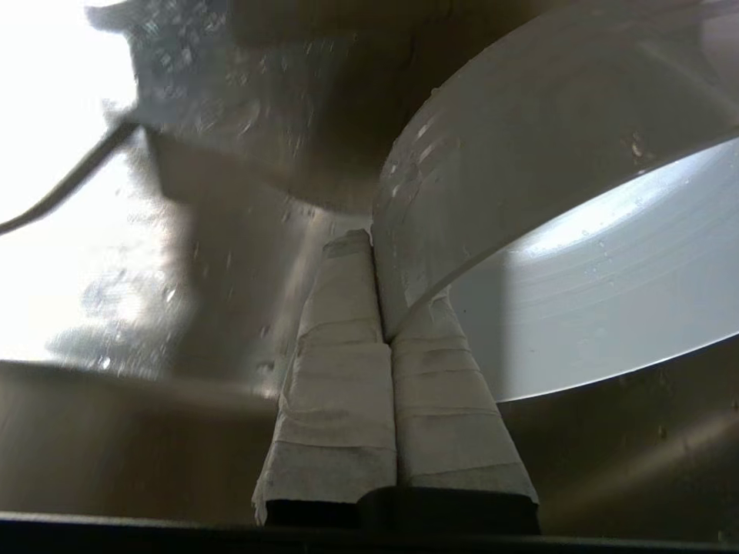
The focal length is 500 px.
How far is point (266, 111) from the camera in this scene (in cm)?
15.3

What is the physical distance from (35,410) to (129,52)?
0.147 meters

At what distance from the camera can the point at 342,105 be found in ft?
0.539

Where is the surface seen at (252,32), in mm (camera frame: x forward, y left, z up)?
(139, 34, 70)

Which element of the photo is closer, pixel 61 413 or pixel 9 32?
pixel 9 32

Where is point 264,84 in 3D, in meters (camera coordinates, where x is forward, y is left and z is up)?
(0.148, 0.032, 0.059)

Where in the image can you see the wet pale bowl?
(601, 231)

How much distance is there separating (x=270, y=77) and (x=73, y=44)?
0.054 meters

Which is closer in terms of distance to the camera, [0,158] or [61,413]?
[0,158]

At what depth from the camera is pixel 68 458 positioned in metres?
0.192

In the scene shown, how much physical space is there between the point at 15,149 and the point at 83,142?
0.020m

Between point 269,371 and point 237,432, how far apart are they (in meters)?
0.032

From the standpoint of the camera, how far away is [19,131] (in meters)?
0.134

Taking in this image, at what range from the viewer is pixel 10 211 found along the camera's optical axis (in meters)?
0.150

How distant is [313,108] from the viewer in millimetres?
159

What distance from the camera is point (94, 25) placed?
12.5 centimetres

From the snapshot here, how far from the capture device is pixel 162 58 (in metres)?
0.135

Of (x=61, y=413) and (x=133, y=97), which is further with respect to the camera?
(x=61, y=413)
